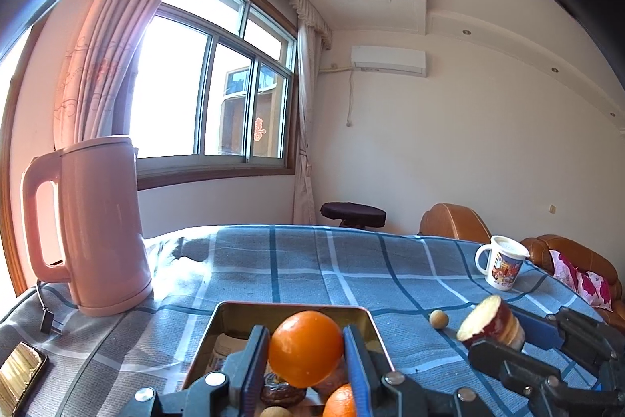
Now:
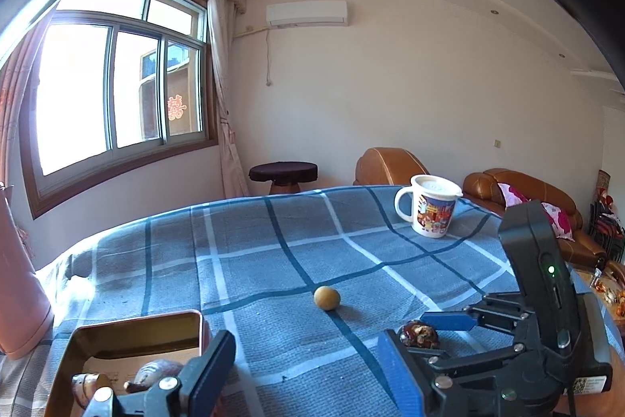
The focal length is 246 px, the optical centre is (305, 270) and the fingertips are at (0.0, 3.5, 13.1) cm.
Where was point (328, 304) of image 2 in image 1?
[441, 324]
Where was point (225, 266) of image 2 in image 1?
[350, 283]
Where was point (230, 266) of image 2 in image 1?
[355, 284]
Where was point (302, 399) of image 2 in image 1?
[432, 386]
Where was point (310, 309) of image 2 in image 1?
[425, 326]
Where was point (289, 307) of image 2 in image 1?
[410, 322]
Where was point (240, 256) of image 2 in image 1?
[360, 278]
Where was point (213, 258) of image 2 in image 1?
[337, 274]
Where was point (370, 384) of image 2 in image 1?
[474, 380]
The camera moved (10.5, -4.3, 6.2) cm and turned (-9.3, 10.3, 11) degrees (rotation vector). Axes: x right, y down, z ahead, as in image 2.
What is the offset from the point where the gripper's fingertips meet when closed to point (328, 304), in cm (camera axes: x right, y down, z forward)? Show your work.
In image 1: (441, 324)
Lens distortion: too large to triangulate
Depth: about 25.1 cm
Right of the camera = (x - centre x) * depth / focal length = (328 - 305) * 25.1 / 246 = 2.3 cm
Down from the camera = (y - centre y) * depth / focal length = (304 - 270) * 25.1 / 246 = 3.5 cm
From the fingertips = (right, down, depth) - fingertips = (2.3, 3.5, 25.1) - (0.0, 3.5, 13.1) = (2.3, 0.0, 12.0) cm
Would the fingertips close on that exact spot? no
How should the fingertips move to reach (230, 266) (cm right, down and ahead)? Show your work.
In image 1: (355, 284)
Lens distortion: small
Without the rotation = (355, 284) rotated by (9.3, -10.3, -11) degrees = (308, 239)
Parallax in x = 308 - 230 = 78 px
Pixels from centre = 308 - 305 = 3 px
Depth = (focal length * move right - pixels from centre * move ahead) / parallax = (246 * 10.5 - 3 * 6.2) / 78 = (2583 - 18.6) / 78 = 2564.4 / 78 = 32.9 cm
Right of the camera: about -10.3 cm
Down from the camera: about -0.5 cm
From the fingertips = (right, down, depth) - fingertips = (-10.3, -0.5, 32.9) - (0.0, 3.5, 13.1) = (-10.3, -4.0, 19.8) cm
Would the fingertips close on that exact spot? no
